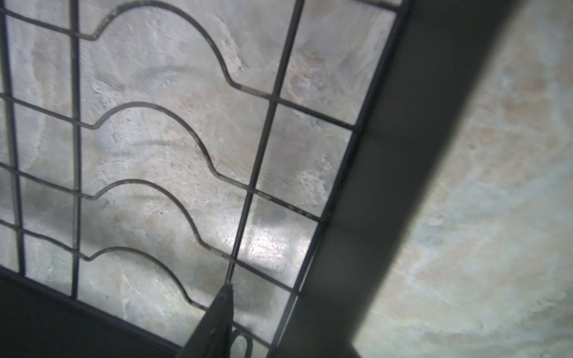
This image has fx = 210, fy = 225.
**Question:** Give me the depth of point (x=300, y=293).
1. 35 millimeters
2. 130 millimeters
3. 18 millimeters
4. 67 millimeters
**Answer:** 2

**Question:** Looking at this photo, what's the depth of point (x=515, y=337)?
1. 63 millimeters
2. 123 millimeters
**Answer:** 2

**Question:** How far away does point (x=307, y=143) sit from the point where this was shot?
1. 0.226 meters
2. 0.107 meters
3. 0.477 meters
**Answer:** 2

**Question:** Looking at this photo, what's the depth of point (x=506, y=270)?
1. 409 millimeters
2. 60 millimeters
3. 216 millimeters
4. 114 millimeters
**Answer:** 4

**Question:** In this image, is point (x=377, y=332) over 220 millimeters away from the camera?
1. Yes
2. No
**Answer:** 2

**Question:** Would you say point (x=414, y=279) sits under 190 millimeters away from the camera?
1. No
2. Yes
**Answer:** 2

